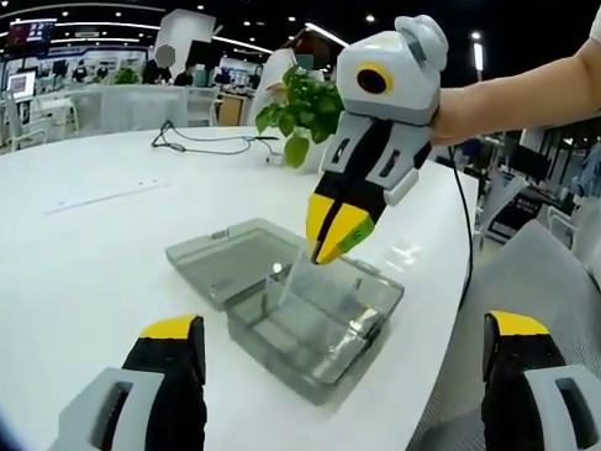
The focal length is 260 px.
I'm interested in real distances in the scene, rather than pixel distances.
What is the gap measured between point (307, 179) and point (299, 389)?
1.869 feet

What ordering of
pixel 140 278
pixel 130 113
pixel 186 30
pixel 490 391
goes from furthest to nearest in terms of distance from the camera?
pixel 186 30 → pixel 130 113 → pixel 140 278 → pixel 490 391

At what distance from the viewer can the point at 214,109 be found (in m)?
2.885

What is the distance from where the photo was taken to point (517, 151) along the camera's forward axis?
2.272 metres

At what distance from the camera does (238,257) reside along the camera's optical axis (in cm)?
31.1

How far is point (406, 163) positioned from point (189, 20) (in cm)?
602.5

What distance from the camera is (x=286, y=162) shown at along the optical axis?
2.328ft

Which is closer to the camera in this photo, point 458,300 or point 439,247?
point 458,300

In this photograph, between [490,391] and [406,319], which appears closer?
[490,391]

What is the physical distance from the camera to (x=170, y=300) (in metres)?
0.253

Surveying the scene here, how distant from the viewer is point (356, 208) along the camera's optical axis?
176 millimetres

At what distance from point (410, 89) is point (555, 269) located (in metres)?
0.274

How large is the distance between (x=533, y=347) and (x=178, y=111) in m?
1.376

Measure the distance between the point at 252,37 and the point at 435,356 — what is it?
6255mm

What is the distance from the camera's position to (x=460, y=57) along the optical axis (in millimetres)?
3431

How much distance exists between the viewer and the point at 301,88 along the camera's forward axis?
2.175 feet

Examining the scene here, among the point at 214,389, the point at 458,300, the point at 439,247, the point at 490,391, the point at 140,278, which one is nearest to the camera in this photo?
the point at 490,391

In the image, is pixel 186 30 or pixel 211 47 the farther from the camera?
pixel 186 30

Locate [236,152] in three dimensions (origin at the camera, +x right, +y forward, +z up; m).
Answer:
(-0.216, 0.814, 0.233)

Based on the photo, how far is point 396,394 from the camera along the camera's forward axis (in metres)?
0.193

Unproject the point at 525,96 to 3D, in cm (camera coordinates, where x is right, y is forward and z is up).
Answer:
(22.6, 16.7, 13.0)

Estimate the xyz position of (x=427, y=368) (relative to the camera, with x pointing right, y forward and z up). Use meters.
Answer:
(0.125, 0.219, -0.155)

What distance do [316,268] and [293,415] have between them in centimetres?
18.9
